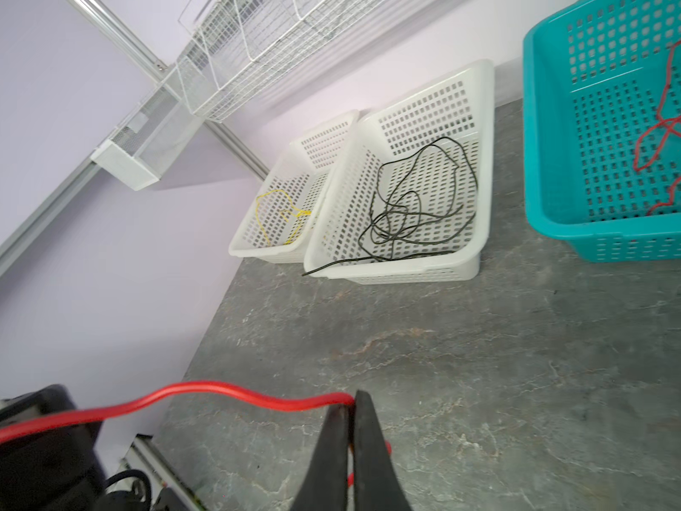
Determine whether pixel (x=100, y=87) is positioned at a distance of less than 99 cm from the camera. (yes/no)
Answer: yes
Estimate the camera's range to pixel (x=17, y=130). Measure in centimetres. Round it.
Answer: 57 cm
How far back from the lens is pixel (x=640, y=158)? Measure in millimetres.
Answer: 316 mm
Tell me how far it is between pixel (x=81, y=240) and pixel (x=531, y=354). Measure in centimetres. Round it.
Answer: 83 cm
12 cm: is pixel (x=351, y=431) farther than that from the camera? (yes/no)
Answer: no
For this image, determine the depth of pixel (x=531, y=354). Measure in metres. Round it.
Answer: 0.30 m
